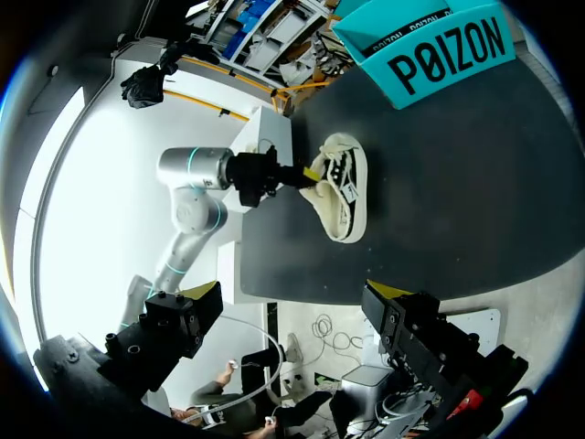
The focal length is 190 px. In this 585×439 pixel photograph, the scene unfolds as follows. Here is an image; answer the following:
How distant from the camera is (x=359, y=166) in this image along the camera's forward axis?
0.384 m

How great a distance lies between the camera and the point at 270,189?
0.412m

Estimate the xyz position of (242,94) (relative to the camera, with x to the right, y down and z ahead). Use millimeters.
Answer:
(-606, -1445, 1894)

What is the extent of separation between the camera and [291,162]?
0.637 metres

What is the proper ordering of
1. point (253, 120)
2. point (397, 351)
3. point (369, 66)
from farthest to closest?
point (253, 120), point (369, 66), point (397, 351)

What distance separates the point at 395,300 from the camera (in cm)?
7.6

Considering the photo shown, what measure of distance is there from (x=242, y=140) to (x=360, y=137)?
556 millimetres

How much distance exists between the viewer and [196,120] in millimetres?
1652

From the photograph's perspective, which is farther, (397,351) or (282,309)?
(282,309)

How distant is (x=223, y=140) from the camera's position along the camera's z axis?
71.85 inches

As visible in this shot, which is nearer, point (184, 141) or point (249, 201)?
point (249, 201)

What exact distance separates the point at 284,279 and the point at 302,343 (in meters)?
1.268

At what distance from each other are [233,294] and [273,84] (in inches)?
94.25

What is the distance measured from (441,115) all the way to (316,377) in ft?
5.949

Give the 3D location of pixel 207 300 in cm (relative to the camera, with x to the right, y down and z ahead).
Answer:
(-4.6, 4.4, 8.8)

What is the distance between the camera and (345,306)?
3.892 feet

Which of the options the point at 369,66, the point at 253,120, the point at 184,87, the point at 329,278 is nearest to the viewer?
the point at 369,66

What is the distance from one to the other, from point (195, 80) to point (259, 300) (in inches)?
90.37

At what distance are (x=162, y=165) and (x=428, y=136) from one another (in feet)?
1.892

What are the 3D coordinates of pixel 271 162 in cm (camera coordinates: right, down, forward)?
(-4.6, -11.0, 37.5)

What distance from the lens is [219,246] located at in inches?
63.90

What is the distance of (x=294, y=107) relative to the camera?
6.941ft

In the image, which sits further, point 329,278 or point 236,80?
point 236,80
